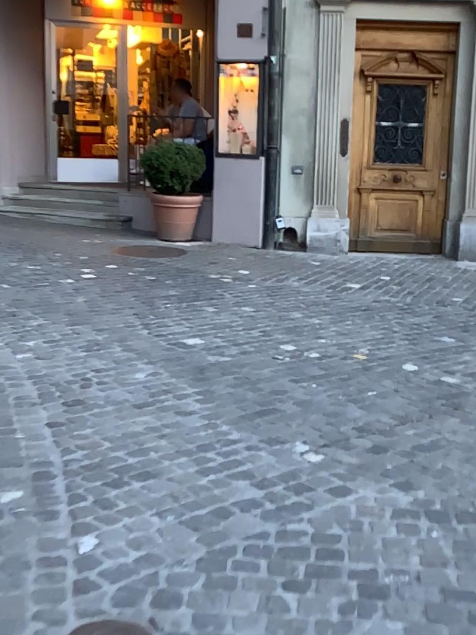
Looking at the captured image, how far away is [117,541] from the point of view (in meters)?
2.80

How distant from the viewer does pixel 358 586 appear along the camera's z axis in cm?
255

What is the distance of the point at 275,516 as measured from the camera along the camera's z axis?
9.83ft

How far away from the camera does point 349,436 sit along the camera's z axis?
378 centimetres

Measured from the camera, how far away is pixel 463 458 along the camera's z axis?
3557mm

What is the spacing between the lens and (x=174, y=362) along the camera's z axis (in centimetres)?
490

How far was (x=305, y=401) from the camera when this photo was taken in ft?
14.0

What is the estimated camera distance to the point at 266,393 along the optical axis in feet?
14.4

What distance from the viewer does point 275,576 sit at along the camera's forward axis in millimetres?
2593
